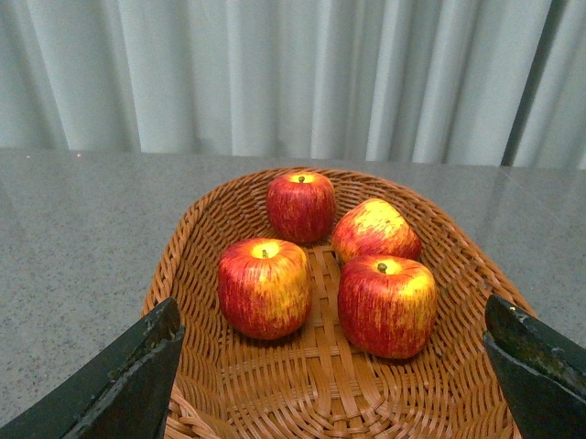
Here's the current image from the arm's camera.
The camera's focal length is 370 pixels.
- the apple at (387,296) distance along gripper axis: 0.095 metres
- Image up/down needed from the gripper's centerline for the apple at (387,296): Down
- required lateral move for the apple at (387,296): Right
